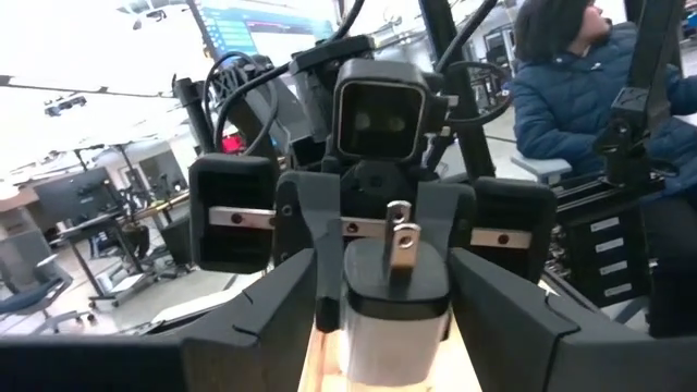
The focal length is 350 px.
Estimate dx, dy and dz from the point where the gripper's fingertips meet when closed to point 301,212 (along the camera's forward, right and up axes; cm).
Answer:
(5.8, -3.4, 1.3)

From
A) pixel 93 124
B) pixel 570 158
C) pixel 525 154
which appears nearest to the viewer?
pixel 570 158

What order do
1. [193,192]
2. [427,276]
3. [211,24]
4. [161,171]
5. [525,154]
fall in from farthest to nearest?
[161,171], [525,154], [211,24], [193,192], [427,276]

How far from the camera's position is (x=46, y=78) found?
3.22m

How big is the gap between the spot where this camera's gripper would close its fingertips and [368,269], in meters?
0.01

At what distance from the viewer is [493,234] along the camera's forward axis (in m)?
0.18

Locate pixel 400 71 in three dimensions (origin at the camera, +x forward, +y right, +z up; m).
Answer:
(0.187, 0.026, 0.068)

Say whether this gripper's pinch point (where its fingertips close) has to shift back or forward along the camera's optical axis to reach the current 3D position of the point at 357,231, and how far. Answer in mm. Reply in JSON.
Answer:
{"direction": "forward", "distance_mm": 77}

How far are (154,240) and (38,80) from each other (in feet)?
6.87

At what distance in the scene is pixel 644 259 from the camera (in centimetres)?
59.2

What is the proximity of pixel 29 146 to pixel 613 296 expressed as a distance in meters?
5.05

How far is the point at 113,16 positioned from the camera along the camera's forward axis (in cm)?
345.1

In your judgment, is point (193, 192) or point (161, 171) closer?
point (193, 192)

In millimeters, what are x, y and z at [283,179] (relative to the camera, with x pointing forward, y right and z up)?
(170, -33, 10)

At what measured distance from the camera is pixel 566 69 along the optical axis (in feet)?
3.67

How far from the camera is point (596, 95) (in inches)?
41.82

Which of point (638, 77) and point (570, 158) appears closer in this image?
point (638, 77)

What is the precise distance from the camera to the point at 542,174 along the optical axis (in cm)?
101.9

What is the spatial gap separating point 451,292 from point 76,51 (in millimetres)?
4453

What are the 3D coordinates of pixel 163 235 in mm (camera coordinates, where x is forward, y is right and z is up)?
(4092, -2192, -423)

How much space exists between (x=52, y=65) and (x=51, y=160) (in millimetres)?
1147

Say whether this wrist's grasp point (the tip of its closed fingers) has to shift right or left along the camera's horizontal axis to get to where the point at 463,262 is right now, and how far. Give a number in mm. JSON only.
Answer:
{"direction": "right", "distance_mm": 19}

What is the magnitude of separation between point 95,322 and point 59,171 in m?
1.75

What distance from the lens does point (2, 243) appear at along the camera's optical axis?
10.375 feet

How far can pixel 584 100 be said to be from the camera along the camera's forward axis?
3.515ft

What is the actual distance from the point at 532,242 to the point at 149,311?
3.83 meters

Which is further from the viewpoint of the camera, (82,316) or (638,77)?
(82,316)
